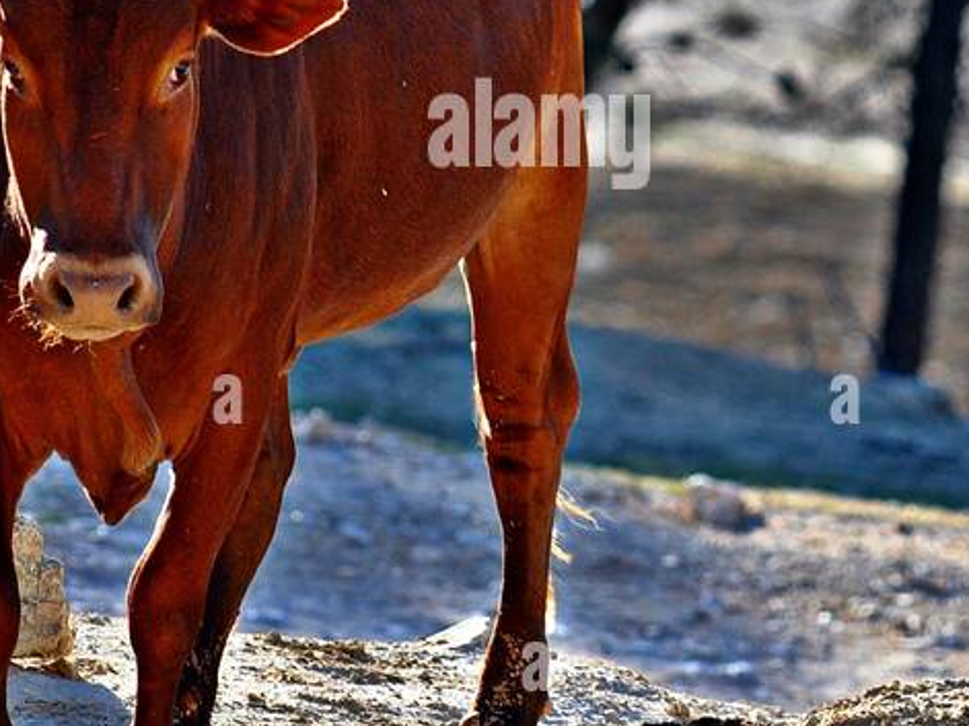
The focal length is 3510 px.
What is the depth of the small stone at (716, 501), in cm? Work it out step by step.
Edges: (679, 494), (764, 518)
True size ≈ 32.7 cm
Apparent size = √((764 − 679)² + (518 − 494)²) = 88 px
Distance from the camera = focal length × true size / apparent size = 3510 × 32.7 / 88 = 1304.3 cm
